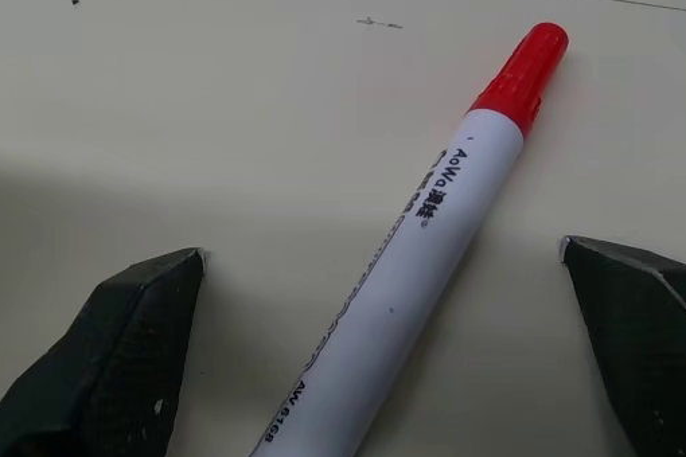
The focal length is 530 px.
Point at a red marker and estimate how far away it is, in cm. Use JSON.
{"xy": [429, 246], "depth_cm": 9.2}
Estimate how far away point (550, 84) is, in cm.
12.1
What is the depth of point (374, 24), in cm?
13.5
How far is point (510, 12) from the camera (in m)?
0.133
